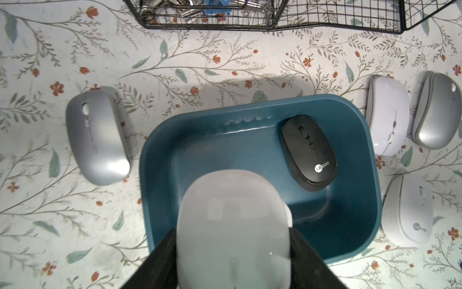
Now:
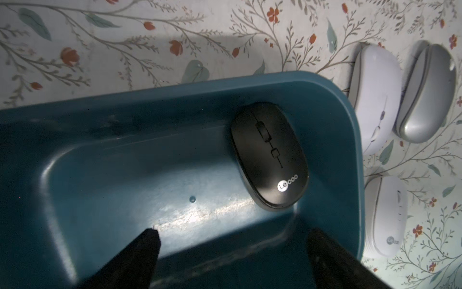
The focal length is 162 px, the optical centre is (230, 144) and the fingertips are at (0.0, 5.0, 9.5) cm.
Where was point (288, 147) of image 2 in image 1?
[321, 143]
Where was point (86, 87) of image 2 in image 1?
[200, 106]
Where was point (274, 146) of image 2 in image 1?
[311, 141]
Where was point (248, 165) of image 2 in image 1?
[294, 153]
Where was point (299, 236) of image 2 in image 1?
[331, 215]
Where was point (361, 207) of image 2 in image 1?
[377, 187]
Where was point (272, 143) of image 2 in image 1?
[310, 140]
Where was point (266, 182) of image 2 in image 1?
[307, 165]
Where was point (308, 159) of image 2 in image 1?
[336, 153]
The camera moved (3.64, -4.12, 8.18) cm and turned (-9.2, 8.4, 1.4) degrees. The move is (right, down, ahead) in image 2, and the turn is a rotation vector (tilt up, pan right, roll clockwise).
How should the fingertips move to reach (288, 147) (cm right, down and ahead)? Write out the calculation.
Same point in image 1: (321, 143)
Lens distortion: small
Without the rotation = (321, 143) rotated by (9.2, -8.4, -1.4) degrees = (293, 116)
Shift in y = 116 − 147 = -31 px
Pixels from centre = 116 − 144 = -28 px
Depth = (focal length × move down − pixels from centre × move ahead) ÷ shift = (162 × (-4.12) − (-28) × 8.18) ÷ (-31) = (-667.44 − (-229.04)) ÷ (-31) = -438.4 ÷ (-31) = 14.1 cm
Right of the camera = (x − centre x) × depth ÷ focal length = (288 − 230) × 14.1 ÷ 162 = 5.0 cm
Down from the camera = (y − centre y) × depth ÷ focal length = (147 − 144) × 14.1 ÷ 162 = 0.3 cm
From the fingertips = (right, down, depth) − fingertips = (5.0, 0.3, 14.1) − (0.0, 5.0, 9.5) = (5.0, -4.7, 4.6) cm
Between the fingers? no
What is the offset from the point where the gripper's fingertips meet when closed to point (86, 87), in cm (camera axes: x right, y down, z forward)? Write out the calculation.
Same point in image 1: (200, 106)
Lens distortion: small
Without the rotation = (200, 106) rotated by (9.2, -8.4, -1.4) degrees = (171, 76)
Shift in x = 171 − 86 = 85 px
Pixels from centre = 171 − 230 = -59 px
Depth = (focal length × move right − pixels from centre × move ahead) ÷ shift = (162 × 3.64 − (-59) × 8.18) ÷ 85 = (589.68 − (-482.62)) ÷ 85 = 1072.3 ÷ 85 = 12.6 cm
Right of the camera ≈ -11.2 cm
Down from the camera ≈ -4.1 cm
From the fingertips = (right, down, depth) − fingertips = (-11.2, -4.1, 12.6) − (0.0, 5.0, 9.5) = (-11.2, -9.1, 3.1) cm
Between the fingers? no
